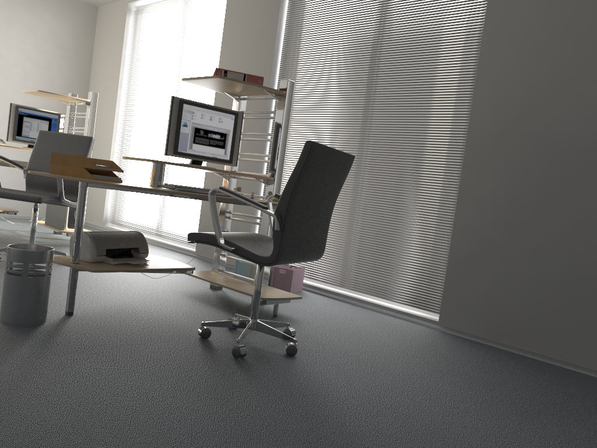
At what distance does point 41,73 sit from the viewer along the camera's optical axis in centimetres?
671

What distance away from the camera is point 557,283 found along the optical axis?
313 centimetres

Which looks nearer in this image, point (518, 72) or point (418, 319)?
point (518, 72)

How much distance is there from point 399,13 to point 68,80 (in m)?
4.89

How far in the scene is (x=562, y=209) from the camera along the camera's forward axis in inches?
123

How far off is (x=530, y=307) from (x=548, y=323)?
0.45 feet

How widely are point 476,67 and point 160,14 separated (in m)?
4.18

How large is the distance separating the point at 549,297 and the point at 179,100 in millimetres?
2597

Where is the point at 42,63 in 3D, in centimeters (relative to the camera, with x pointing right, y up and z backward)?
(-333, 208, -671)

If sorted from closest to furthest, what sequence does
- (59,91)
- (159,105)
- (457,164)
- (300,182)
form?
(300,182)
(457,164)
(159,105)
(59,91)

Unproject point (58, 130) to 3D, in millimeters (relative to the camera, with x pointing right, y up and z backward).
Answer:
(-2500, 973, -5376)

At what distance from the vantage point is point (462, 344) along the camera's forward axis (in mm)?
3278

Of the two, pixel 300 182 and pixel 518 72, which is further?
pixel 518 72

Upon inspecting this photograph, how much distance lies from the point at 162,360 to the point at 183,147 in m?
1.52

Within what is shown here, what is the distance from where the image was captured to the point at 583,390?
266 centimetres

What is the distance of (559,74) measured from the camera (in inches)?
125

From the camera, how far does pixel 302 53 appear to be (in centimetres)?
469

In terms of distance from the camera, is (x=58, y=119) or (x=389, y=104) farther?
(x=58, y=119)

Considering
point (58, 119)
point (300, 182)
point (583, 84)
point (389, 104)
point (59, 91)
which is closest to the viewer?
point (300, 182)

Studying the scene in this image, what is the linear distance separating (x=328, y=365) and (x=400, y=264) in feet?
5.22

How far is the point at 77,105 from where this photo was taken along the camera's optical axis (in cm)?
712

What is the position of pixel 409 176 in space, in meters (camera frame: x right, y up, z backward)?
(0.84, 0.36, -3.91)

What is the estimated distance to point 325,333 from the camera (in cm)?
308
